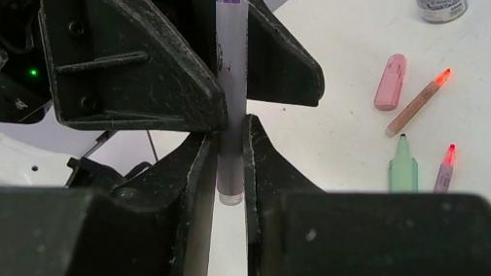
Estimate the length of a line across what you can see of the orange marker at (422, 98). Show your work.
Actual size: about 10.7 cm
Edges: (386, 135), (450, 71)
Size in pixels = sqrt((450 - 386)^2 + (135 - 71)^2) = 91 px
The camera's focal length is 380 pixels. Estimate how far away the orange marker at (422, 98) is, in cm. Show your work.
Distance from the camera = focal length * actual size / size in pixels = 380 * 10.7 / 91 = 44.7 cm
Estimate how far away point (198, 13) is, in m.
0.184
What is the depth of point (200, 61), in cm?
11.8
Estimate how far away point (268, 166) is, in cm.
9.4
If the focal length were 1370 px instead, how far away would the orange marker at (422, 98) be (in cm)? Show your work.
Distance from the camera = focal length * actual size / size in pixels = 1370 * 10.7 / 91 = 161.1 cm
